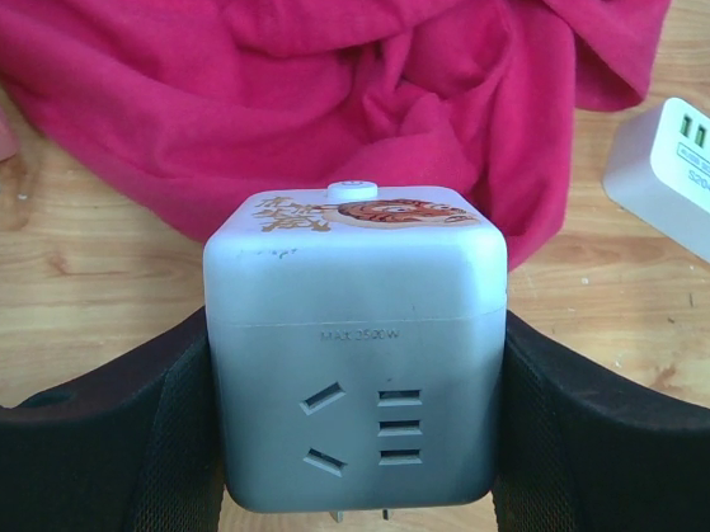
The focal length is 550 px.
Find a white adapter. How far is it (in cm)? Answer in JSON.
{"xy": [696, 183], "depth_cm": 25.0}
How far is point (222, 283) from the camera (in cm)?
9.4
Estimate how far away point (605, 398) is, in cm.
7.8
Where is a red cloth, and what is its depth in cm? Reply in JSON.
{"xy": [300, 55], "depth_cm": 20.8}
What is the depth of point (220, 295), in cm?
9.5
